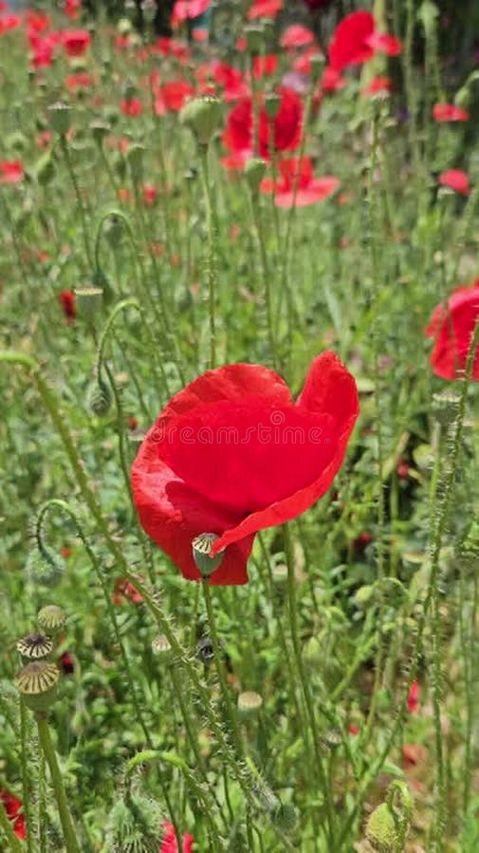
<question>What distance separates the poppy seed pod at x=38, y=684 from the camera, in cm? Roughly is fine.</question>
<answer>The camera is 42 cm from the poppy seed pod at x=38, y=684.</answer>
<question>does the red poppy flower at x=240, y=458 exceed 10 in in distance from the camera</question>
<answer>Yes</answer>
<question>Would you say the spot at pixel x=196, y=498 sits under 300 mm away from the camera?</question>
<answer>No</answer>
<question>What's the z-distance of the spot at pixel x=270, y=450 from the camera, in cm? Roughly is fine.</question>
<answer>It's 46 cm away.</answer>
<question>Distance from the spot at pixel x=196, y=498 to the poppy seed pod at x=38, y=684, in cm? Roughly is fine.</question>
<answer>It's about 9 cm.</answer>
